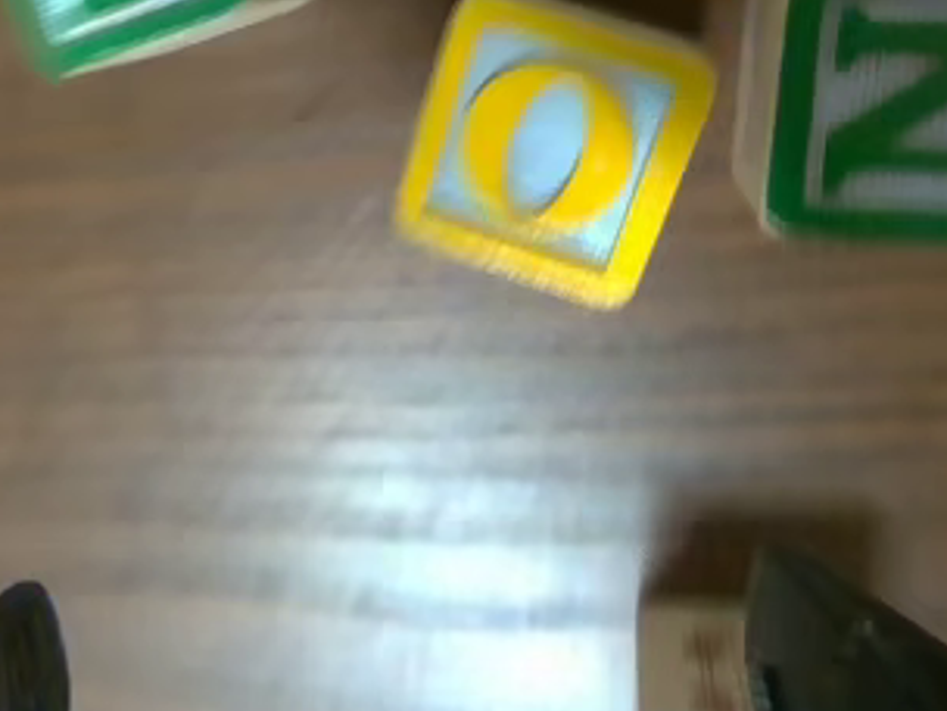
> Does moving the yellow cube at (574,95) a short way to the right in the image take it farther from the green cube at (920,54)?
no
> If you stuck a marker halfway between the green cube at (920,54) and the yellow cube at (574,95), which side of the marker would the yellow cube at (574,95) be on, right or left?
left
